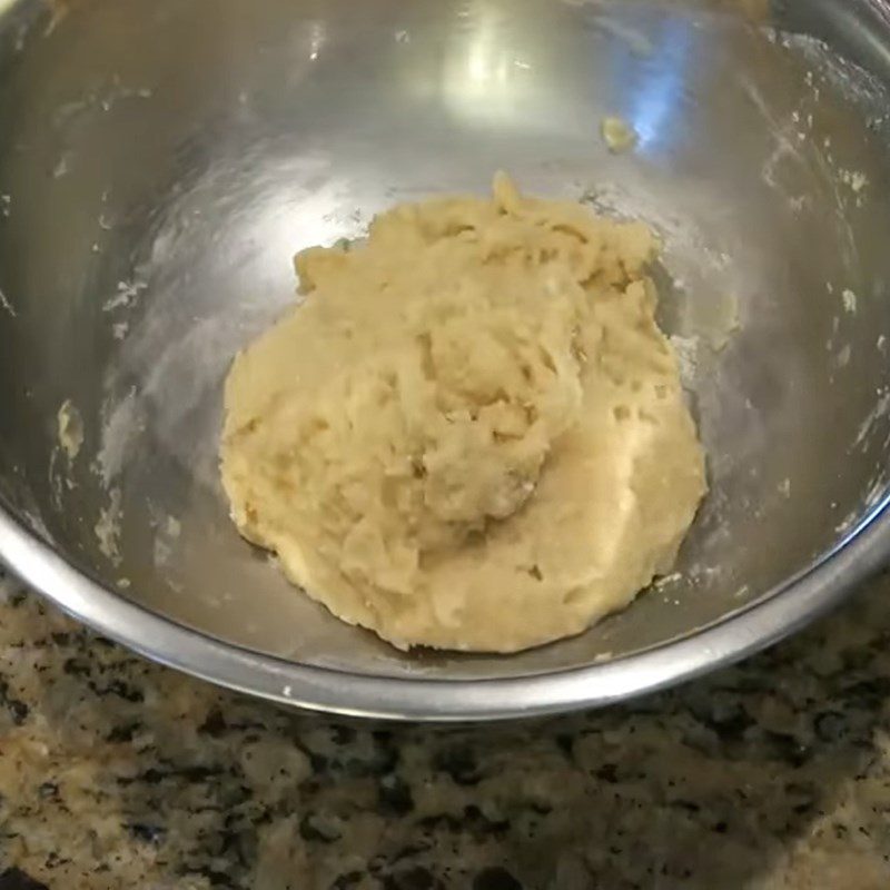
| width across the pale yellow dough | 145 mm |
